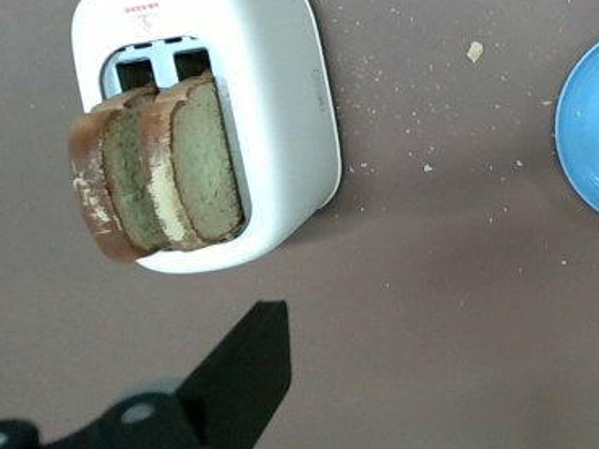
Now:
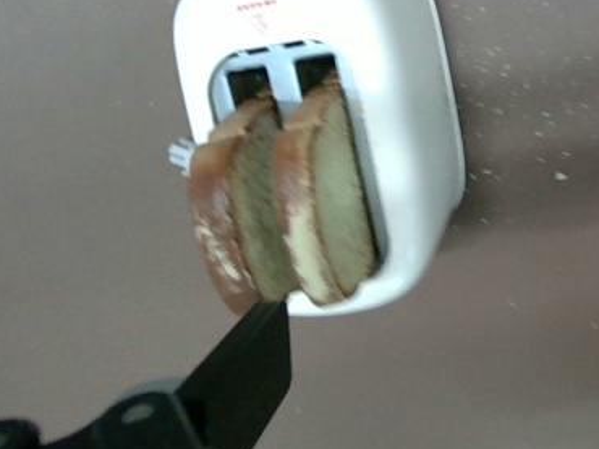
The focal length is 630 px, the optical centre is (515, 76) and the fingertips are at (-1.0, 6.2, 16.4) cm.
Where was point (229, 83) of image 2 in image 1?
[117, 73]
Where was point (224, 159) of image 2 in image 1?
[101, 125]
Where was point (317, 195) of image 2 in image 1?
[176, 152]
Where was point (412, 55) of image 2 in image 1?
[280, 54]
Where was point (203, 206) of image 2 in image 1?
[80, 162]
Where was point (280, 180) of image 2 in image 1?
[145, 140]
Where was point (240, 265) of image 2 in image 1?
[109, 209]
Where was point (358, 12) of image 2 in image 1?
[227, 14]
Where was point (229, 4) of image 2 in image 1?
[118, 6]
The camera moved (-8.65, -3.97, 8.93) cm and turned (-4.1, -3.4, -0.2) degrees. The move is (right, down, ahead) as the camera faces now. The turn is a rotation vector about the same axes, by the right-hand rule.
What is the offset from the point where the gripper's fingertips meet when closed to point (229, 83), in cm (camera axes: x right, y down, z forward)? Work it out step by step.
In image 1: (117, 73)
Lens distortion: small
Without the rotation = (117, 73) rotated by (4.1, 3.4, 0.2) degrees = (167, 27)
Parallax in x = 167 − 229 = -62 px
Pixels from centre = 167 − 515 = -348 px
Depth = (focal length × move right − pixels from centre × move ahead) / parallax = (630 × (-8.65) − (-348) × 8.93) / (-62) = (-5449.5 − (-3107.64)) / (-62) = -2341.86 / (-62) = 37.8 cm
Right of the camera ≈ -17.3 cm
Down from the camera ≈ 0.4 cm
Offset = (right, down, depth) − fingertips = (-17.3, 0.4, 37.8) − (-1.0, 6.2, 16.4) = (-16.3, -5.8, 21.4) cm
Is that point where the fingertips would close? no
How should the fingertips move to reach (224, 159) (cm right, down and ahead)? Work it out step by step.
In image 1: (101, 125)
Lens distortion: small
Without the rotation = (101, 125) rotated by (4.1, 3.4, 0.2) degrees = (154, 78)
Parallax in y = 78 − 159 = -81 px
Pixels from centre = 78 − 76 = 2 px
Depth = (focal length × move down − pixels from centre × move ahead) / parallax = (630 × (-3.97) − 2 × 8.93) / (-81) = (-2501.1 − 17.86) / (-81) = -2518.96 / (-81) = 31.1 cm
Right of the camera = (x − centre x) × depth / focal length = (224 − 515) × 31.1 / 630 = -14.4 cm
Down from the camera = (y − centre y) × depth / focal length = (159 − 76) × 31.1 / 630 = 4.1 cm
Offset = (right, down, depth) − fingertips = (-14.4, 4.1, 31.1) − (-1.0, 6.2, 16.4) = (-13.4, -2.1, 14.7) cm
Is that point where the fingertips would close? no
